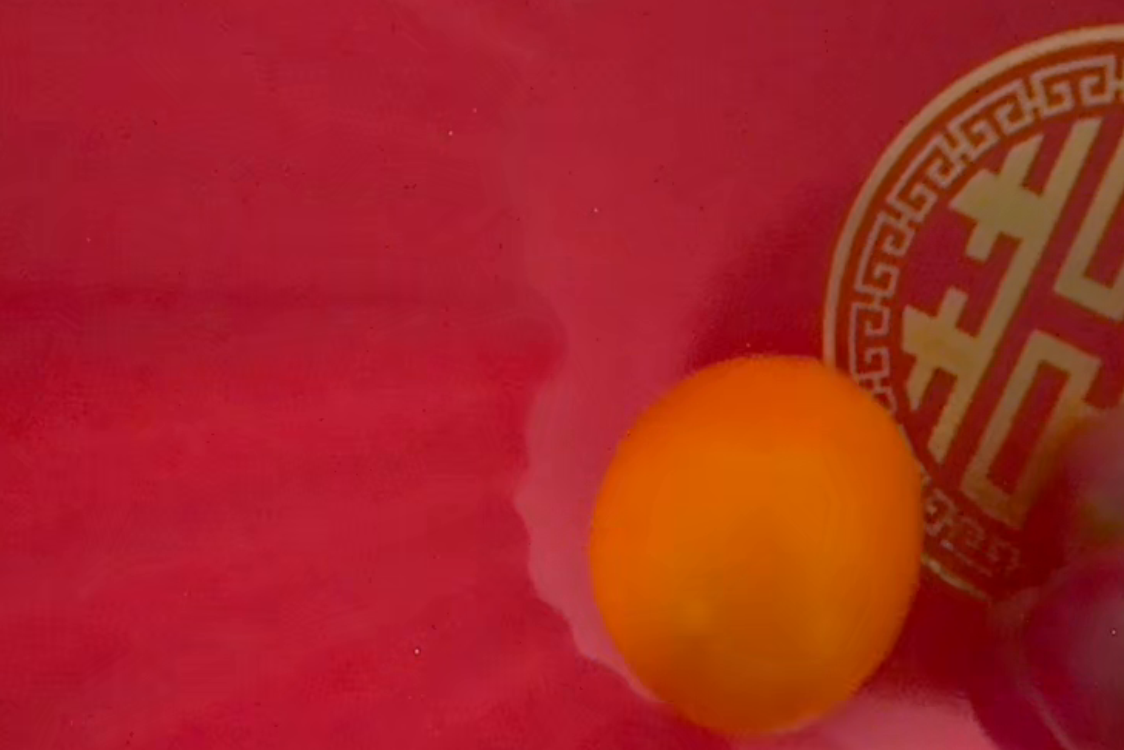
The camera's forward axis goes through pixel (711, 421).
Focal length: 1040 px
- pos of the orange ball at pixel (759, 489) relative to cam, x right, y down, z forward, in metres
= 0.006, 0.008, 0.090
